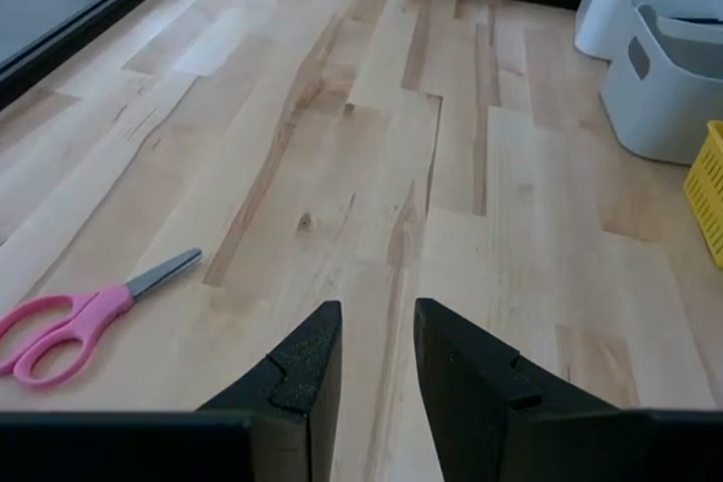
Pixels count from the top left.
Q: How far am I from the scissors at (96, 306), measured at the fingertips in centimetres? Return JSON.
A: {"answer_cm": 20.6}
